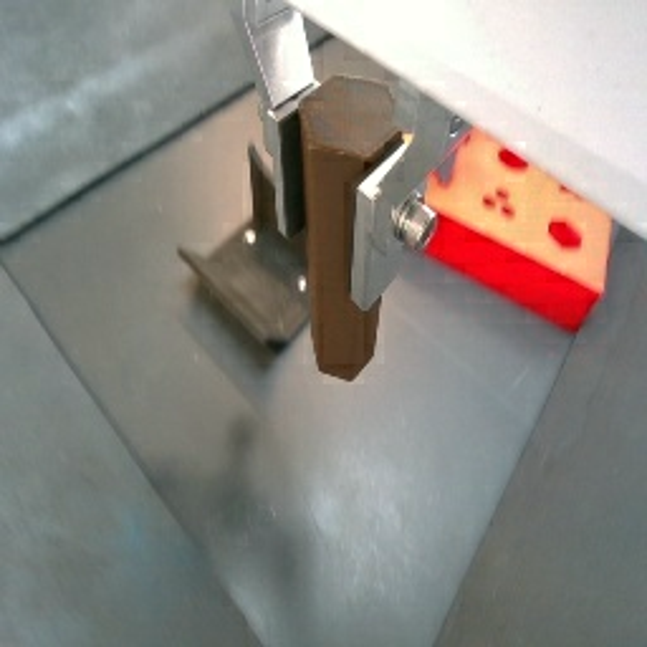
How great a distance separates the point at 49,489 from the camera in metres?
0.252

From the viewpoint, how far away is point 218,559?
0.290 meters

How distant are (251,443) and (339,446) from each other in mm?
75

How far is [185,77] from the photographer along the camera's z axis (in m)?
0.534

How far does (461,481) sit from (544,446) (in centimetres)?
7.1

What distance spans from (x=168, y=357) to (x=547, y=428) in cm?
33.9

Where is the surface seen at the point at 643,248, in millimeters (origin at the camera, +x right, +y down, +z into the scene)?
(351, -60, 419)

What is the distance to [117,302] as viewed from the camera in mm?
395

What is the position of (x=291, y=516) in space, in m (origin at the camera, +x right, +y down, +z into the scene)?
(-0.019, 0.113, 0.307)

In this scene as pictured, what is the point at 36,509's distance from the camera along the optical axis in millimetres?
239

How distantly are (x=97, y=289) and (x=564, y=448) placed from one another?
442 mm

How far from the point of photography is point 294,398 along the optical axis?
35.4 cm

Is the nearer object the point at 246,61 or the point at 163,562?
the point at 163,562

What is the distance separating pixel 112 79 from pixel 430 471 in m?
0.498

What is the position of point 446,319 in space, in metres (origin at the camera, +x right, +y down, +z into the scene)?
(0.133, -0.003, 0.402)

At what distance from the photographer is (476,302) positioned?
414 millimetres

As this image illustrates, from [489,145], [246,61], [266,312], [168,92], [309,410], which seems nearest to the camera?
[309,410]

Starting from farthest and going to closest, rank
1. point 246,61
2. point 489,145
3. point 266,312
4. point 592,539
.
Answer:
1. point 246,61
2. point 489,145
3. point 266,312
4. point 592,539

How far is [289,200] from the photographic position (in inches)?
5.78

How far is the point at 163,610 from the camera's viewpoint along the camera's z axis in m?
0.236

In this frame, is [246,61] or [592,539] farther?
[246,61]

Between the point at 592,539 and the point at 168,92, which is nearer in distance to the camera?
the point at 592,539

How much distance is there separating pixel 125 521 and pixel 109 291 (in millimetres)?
202
